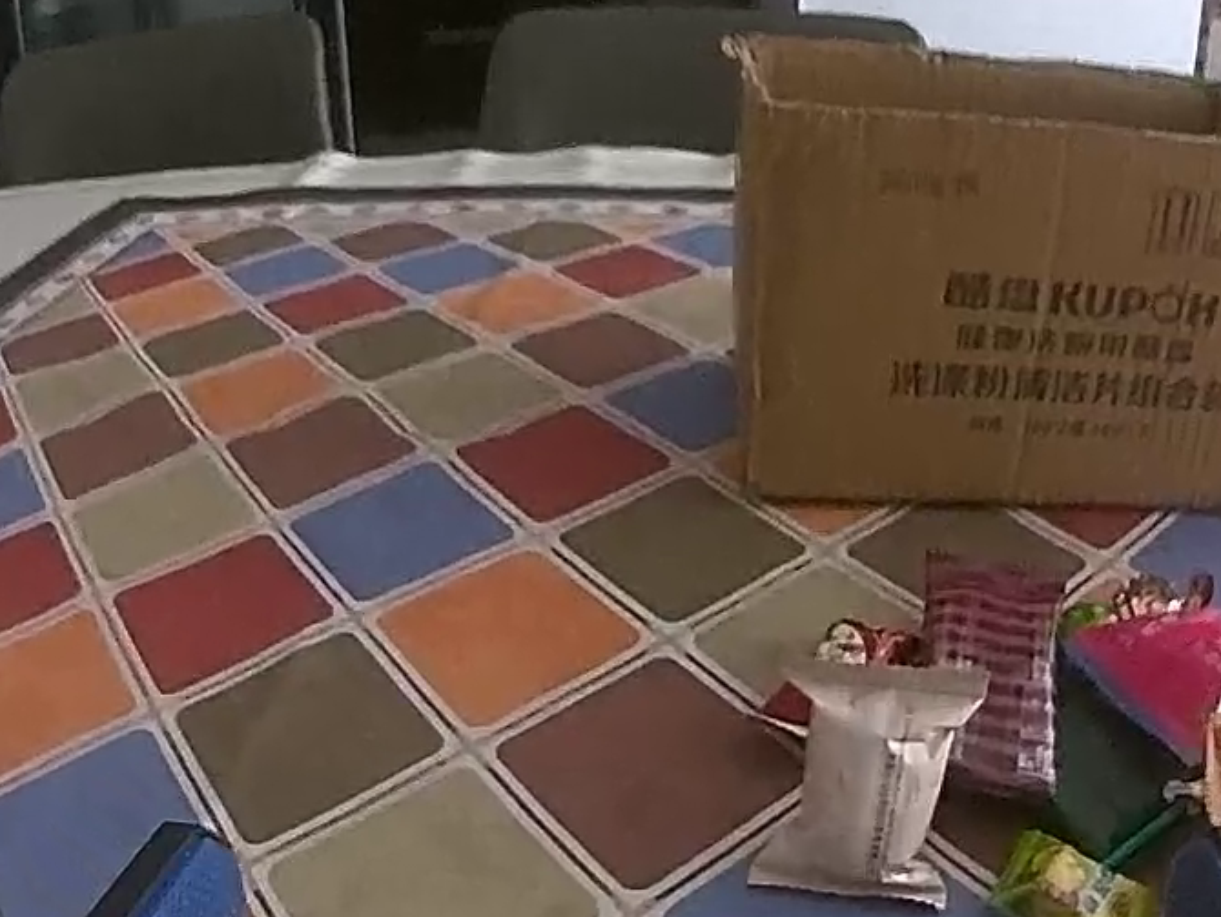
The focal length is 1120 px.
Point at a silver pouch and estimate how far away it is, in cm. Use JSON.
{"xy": [875, 781], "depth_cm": 25.8}
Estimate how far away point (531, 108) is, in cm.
86.1
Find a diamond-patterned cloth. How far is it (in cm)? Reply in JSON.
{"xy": [281, 584], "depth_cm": 37.5}
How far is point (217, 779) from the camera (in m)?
0.297
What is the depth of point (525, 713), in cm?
32.5
